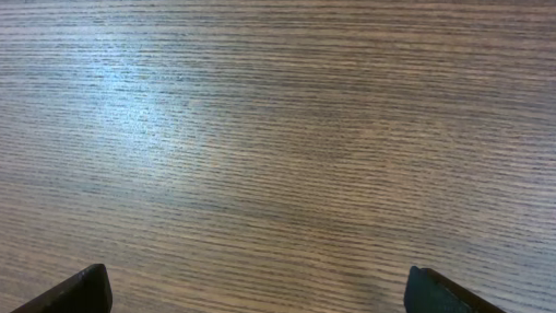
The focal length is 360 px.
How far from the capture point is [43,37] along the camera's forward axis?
18.8 centimetres

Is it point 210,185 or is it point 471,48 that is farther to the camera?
point 210,185

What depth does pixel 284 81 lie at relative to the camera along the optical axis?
16.1 cm

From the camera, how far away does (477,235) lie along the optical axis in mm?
147

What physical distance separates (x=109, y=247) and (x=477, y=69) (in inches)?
7.66

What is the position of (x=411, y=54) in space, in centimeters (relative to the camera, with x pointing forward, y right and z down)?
(14.8, 5.5, -4.3)

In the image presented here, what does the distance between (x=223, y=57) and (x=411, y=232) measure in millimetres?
115

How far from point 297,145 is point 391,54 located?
0.182 ft

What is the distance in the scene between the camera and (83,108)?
18.5cm

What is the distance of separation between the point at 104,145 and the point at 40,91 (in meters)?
0.050

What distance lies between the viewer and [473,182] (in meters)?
0.146

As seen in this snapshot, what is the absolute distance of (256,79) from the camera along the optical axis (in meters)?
0.164

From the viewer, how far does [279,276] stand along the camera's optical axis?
16.7 centimetres

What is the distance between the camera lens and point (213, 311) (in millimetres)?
175

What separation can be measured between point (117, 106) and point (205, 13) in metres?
0.066

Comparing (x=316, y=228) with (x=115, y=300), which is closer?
(x=316, y=228)

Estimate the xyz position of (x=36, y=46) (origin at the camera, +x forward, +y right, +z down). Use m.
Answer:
(0.190, -0.134, -0.061)

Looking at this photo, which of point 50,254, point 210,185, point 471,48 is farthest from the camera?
point 50,254

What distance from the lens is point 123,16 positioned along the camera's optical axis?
177 millimetres

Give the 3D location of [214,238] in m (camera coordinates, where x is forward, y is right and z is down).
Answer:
(0.173, -0.031, 0.040)

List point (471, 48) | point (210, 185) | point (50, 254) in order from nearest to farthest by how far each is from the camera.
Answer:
point (471, 48)
point (210, 185)
point (50, 254)

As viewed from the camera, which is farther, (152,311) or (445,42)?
(152,311)
